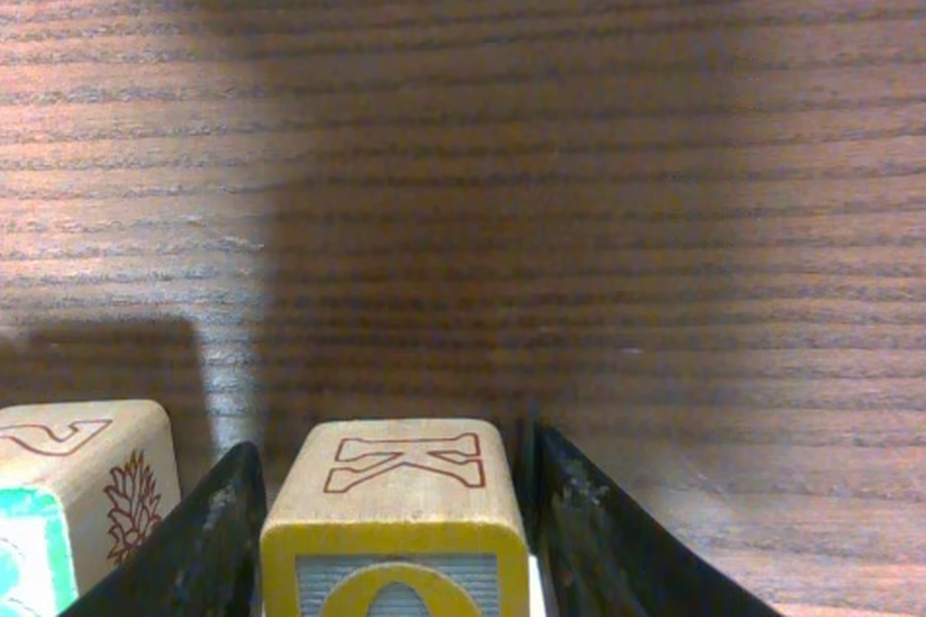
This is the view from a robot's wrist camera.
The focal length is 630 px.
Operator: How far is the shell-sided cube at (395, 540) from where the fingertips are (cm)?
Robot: 2.5 cm
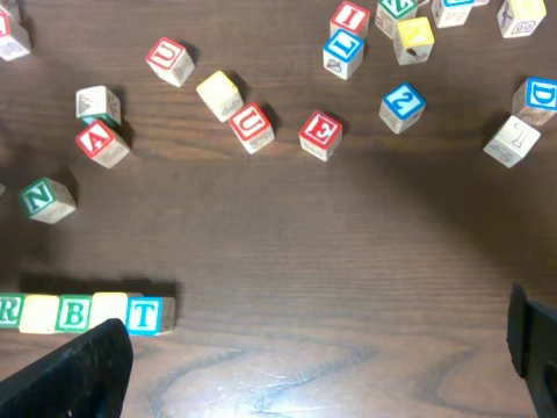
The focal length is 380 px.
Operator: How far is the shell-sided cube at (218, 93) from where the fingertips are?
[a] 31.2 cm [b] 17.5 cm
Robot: [a]
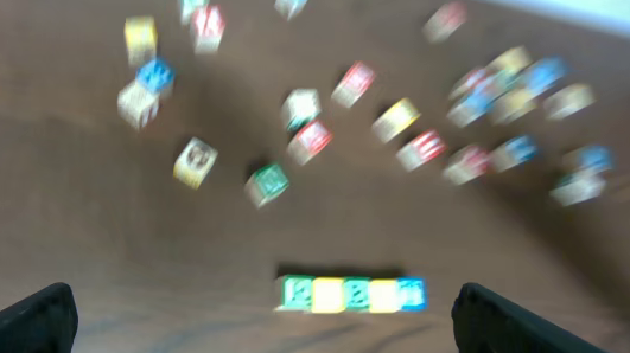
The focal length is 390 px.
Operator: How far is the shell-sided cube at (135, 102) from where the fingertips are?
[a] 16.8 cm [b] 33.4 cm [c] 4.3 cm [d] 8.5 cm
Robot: [b]
